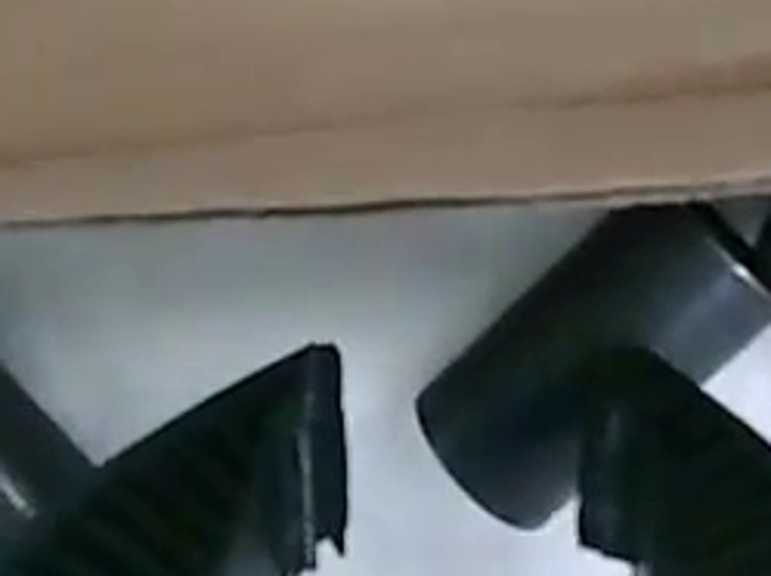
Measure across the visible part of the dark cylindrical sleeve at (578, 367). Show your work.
Actual size ≈ 3.7 cm
Edges: (453, 479), (731, 232)
Apparent size = sqrt((731 - 453)^2 + (479 - 232)^2) = 372 px
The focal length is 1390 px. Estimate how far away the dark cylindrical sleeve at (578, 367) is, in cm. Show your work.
Depth = focal length * actual size / apparent size = 1390 * 3.7 / 372 = 13.8 cm
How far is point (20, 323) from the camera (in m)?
0.16
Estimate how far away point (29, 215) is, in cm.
11.5
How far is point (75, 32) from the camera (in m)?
0.15
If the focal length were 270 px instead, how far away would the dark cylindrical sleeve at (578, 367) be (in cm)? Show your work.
Depth = focal length * actual size / apparent size = 270 * 3.7 / 372 = 2.7 cm
